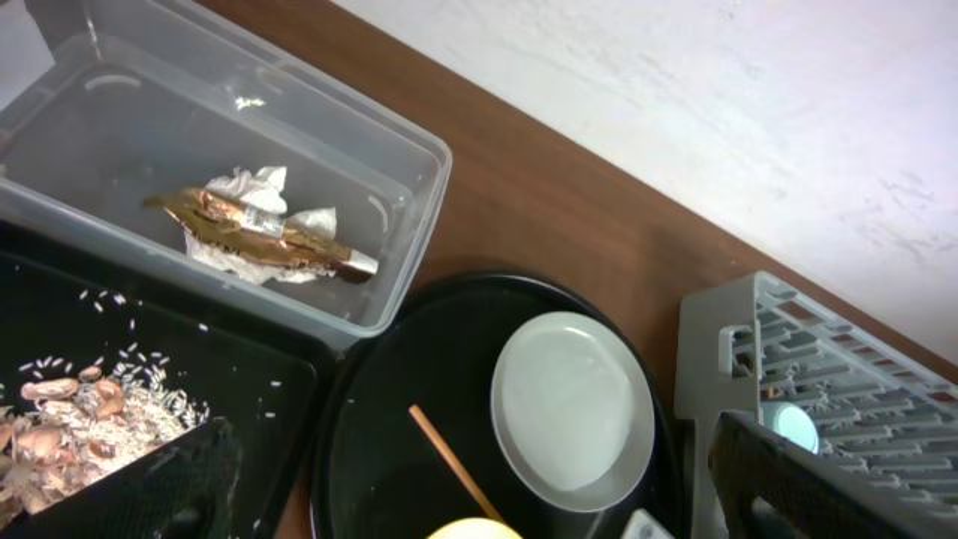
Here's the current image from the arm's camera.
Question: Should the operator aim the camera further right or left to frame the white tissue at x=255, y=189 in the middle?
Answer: left

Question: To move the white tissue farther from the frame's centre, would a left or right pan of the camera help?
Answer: right

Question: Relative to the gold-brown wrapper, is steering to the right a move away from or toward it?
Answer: away from

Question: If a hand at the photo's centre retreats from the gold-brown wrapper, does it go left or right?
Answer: right

